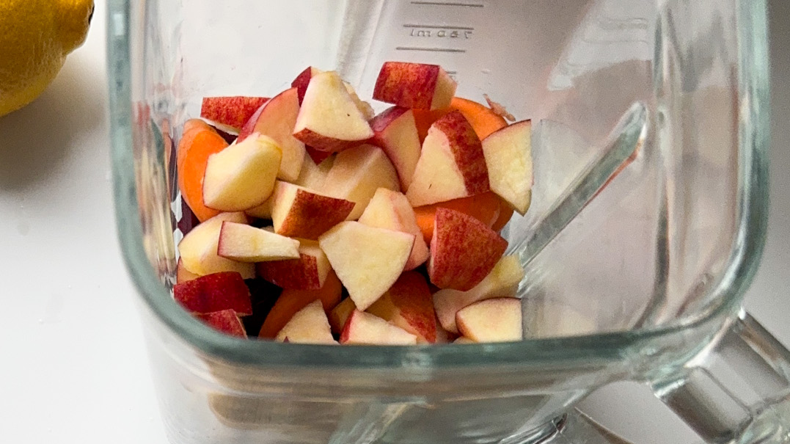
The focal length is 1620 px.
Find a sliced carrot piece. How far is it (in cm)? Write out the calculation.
Pixel: (196, 164)
Opposite edges: (199, 119), (199, 221)
Span in pixels = 221 − 119 = 102 px
Physical span ≈ 3.1 cm
Depth = focal length × physical span / span in pixels = 1620 × 3.1 / 102 = 49.2 cm
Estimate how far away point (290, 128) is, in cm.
48.2
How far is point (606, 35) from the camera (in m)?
0.489
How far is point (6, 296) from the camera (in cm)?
56.1
